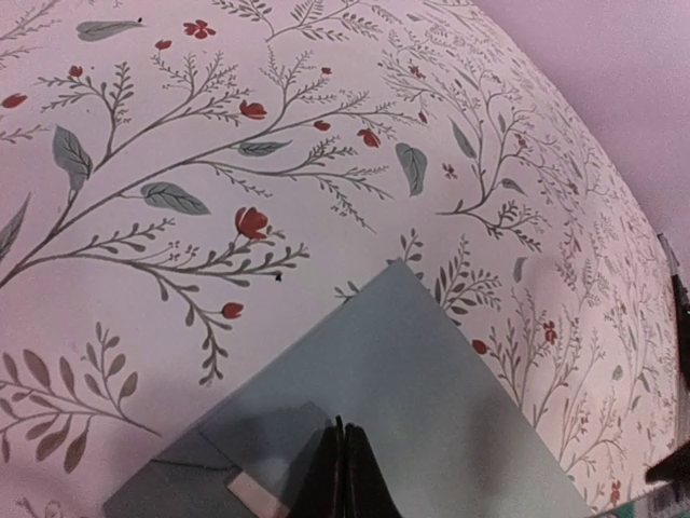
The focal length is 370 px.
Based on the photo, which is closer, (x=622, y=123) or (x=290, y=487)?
(x=290, y=487)

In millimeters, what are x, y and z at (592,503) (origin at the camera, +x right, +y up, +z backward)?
(138, -137, -137)

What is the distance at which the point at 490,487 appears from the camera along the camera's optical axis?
11.4 cm

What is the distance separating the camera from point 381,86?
19.1 cm

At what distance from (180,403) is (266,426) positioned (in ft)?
0.079

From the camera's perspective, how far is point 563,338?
0.177 m

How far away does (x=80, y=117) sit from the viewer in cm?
10.1

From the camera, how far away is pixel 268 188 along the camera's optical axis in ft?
0.414

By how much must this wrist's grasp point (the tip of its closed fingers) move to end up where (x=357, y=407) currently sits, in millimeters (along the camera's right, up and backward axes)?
(4, 5, -12)

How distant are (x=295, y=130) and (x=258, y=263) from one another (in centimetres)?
6.4

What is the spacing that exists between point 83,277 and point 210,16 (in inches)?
5.76

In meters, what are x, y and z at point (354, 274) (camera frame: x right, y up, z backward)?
(0.004, -0.007, -0.128)

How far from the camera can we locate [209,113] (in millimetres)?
128

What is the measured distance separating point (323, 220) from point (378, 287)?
0.031 m

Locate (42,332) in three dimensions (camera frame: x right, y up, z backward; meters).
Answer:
(-0.078, -0.020, -0.072)

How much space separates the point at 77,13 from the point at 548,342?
286 mm

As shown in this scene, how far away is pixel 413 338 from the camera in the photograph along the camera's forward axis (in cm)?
12.7

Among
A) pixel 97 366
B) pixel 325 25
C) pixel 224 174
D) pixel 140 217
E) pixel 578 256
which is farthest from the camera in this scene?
pixel 578 256

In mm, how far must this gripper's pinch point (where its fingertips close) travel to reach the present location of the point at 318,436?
7

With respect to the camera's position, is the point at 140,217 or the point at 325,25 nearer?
the point at 140,217

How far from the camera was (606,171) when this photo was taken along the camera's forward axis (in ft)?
1.297

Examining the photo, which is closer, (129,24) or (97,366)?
(97,366)

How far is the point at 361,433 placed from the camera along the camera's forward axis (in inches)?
3.40

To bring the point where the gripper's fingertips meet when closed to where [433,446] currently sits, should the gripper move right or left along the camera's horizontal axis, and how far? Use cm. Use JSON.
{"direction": "right", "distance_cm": 3.1}

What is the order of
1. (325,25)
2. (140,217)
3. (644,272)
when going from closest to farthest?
(140,217)
(325,25)
(644,272)

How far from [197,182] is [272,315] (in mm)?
50

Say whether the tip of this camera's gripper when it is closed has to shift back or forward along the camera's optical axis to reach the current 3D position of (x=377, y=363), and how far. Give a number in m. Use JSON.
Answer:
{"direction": "forward", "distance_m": 0.023}
